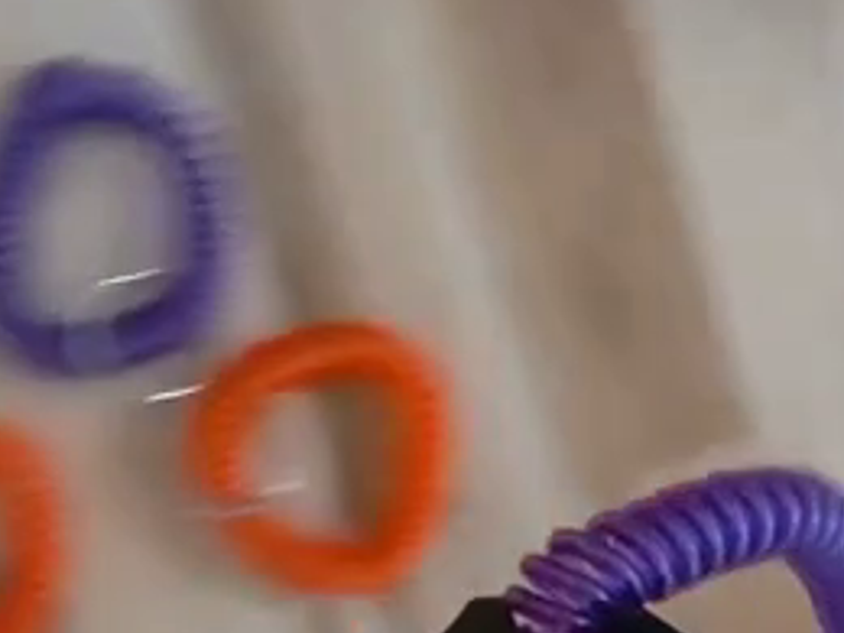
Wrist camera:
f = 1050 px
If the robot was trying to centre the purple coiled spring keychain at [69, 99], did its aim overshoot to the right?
Yes.

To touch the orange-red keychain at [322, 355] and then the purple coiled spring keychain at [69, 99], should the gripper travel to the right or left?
Left.

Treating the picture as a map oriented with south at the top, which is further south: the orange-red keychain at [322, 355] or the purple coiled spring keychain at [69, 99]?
The purple coiled spring keychain.

